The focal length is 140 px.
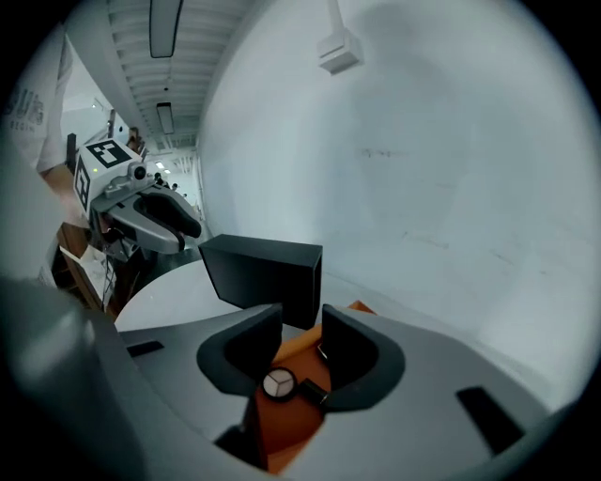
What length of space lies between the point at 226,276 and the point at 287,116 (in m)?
0.49

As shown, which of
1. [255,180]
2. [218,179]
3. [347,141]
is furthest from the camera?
[218,179]

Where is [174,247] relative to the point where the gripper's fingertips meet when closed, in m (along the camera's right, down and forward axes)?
(-0.127, -0.043, 0.013)

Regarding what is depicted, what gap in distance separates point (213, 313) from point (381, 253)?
0.40 meters

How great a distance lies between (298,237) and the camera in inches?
19.41

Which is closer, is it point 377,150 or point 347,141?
point 377,150

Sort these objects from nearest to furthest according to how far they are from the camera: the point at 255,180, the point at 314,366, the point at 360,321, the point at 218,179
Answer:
the point at 360,321 < the point at 314,366 < the point at 255,180 < the point at 218,179

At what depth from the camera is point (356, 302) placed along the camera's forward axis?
23.4 cm

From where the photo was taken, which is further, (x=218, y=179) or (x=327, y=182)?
(x=218, y=179)

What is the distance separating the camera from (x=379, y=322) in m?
0.07

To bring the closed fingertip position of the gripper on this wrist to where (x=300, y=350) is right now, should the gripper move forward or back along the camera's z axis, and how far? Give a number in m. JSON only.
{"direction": "forward", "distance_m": 0.084}

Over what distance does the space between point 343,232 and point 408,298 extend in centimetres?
21.4

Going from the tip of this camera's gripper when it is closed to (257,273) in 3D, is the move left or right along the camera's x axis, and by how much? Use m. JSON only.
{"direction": "left", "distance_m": 0.063}

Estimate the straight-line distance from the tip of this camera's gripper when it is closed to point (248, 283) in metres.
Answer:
0.16

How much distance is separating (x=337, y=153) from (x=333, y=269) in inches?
11.91

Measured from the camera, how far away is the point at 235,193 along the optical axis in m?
0.93

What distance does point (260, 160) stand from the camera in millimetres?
559

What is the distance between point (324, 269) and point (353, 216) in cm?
19.0

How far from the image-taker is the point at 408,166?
0.20 m

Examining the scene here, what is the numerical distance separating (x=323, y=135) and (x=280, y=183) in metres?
0.24

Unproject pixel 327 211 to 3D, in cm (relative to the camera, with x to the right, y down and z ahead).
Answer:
(6.7, -7.0, 36.8)

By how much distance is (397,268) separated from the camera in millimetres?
262

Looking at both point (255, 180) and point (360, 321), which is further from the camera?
point (255, 180)

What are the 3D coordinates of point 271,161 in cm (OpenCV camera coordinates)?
(-11.5, -29.6, 49.8)

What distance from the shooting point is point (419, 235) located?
0.710 ft

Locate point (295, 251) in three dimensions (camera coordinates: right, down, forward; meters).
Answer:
(-0.011, 0.021, 0.226)

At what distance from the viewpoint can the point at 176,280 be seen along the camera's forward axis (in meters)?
0.37
